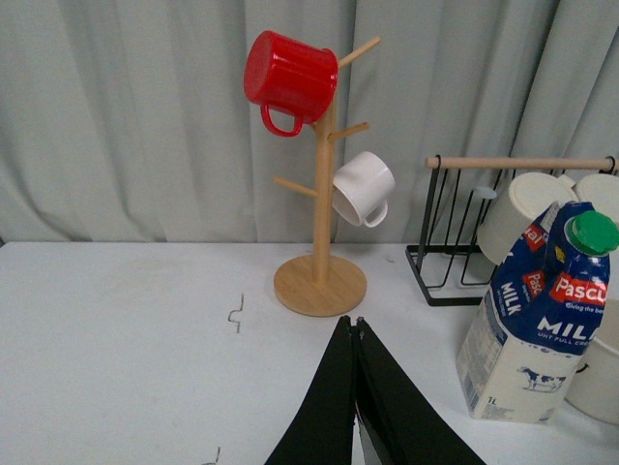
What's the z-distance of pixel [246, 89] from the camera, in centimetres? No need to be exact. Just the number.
37

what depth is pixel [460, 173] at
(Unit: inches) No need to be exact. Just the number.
21

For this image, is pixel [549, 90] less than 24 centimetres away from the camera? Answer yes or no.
No

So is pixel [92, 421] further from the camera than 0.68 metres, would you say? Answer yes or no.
No

